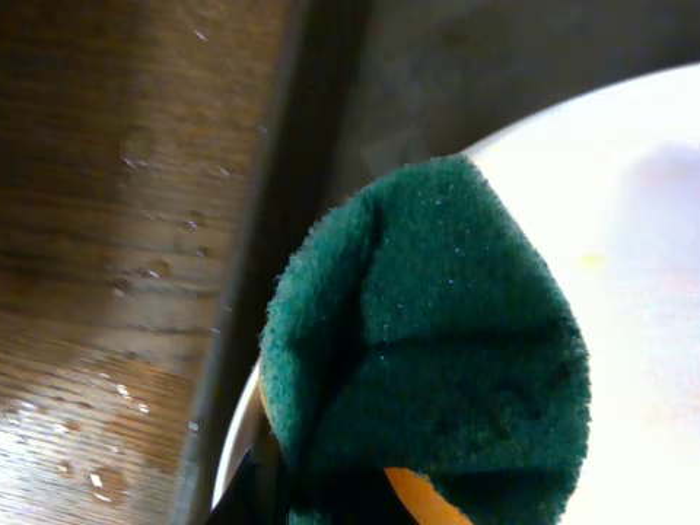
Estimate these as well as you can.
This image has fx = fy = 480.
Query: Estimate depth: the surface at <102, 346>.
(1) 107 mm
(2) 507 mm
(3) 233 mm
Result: 1
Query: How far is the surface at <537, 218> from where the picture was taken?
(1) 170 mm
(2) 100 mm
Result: 2
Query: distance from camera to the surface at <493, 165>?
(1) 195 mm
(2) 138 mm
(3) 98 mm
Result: 3
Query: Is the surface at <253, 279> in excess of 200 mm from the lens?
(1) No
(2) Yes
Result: 1
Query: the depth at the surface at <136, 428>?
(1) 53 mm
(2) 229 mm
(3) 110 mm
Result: 3
